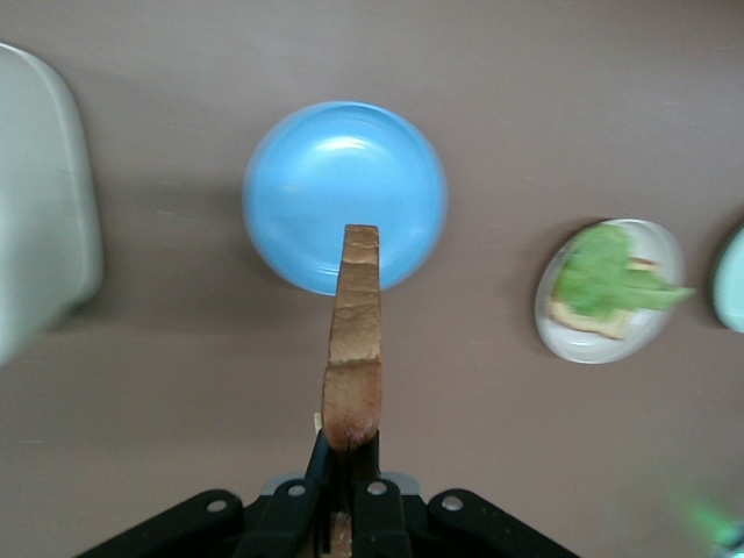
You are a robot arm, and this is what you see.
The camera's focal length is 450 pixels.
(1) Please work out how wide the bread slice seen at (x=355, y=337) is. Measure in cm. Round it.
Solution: For the bread slice seen at (x=355, y=337), the width is 2 centimetres.
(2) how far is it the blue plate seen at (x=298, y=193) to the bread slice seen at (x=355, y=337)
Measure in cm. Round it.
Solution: The bread slice seen at (x=355, y=337) lies at a distance from the blue plate seen at (x=298, y=193) of about 33 centimetres.
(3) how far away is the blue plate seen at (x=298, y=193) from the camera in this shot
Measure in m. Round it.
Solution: The distance from the camera to the blue plate seen at (x=298, y=193) is 0.46 metres.
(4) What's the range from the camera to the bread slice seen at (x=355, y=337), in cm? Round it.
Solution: In camera coordinates, the bread slice seen at (x=355, y=337) has a depth of 16 centimetres.
